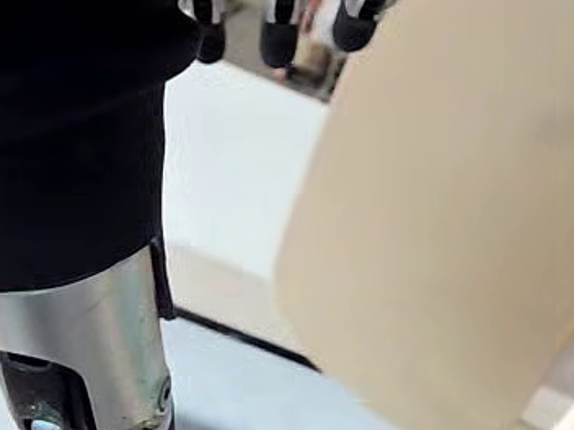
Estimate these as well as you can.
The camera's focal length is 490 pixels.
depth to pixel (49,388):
71 mm
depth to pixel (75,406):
74 mm
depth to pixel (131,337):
74 mm
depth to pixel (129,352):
75 mm
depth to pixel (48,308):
63 mm
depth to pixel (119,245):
65 mm
